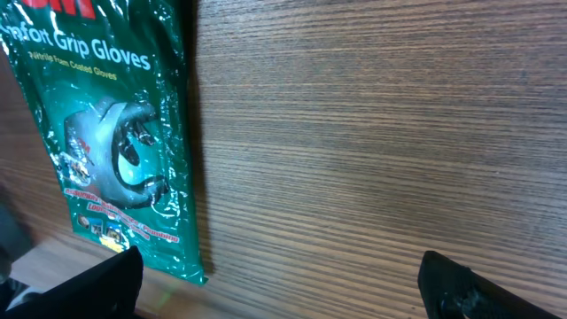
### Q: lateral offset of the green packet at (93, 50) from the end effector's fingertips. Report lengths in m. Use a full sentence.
To line the gripper up with the green packet at (93, 50), it needs to move 0.099 m to the left.

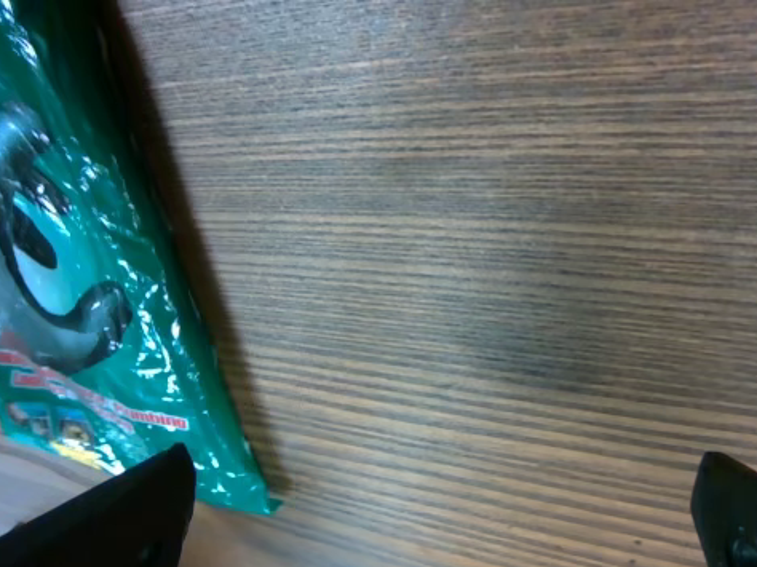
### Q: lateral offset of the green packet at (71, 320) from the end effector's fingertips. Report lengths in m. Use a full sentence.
To line the gripper up with the green packet at (71, 320), it needs to move 0.119 m to the left.

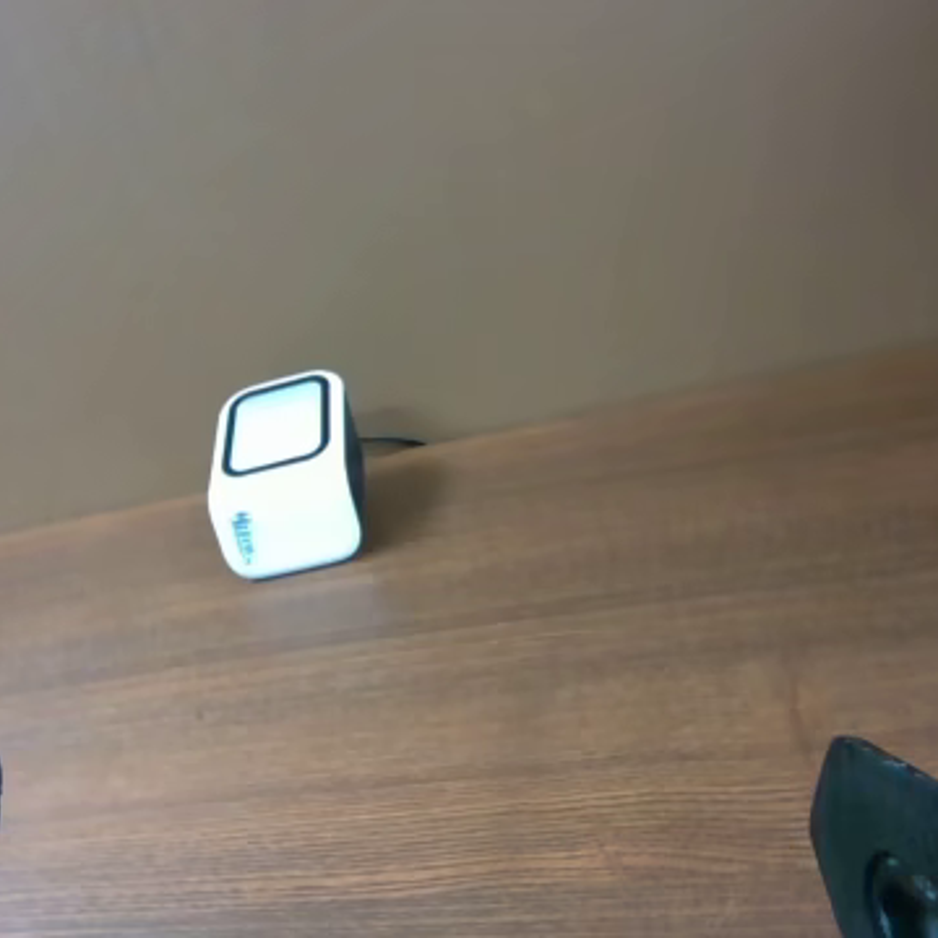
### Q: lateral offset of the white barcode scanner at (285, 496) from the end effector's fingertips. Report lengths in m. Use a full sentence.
To line the gripper up with the white barcode scanner at (285, 496), it needs to move 0.076 m to the left.

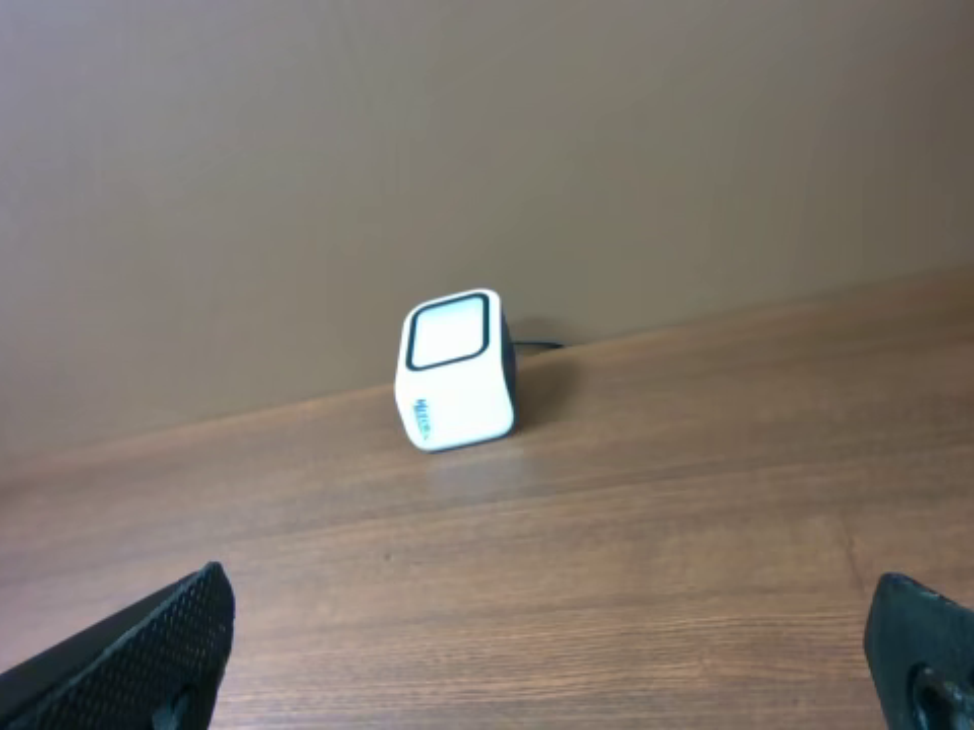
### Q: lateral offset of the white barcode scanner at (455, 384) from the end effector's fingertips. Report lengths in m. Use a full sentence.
To line the gripper up with the white barcode scanner at (455, 384), it needs to move 0.076 m to the left.

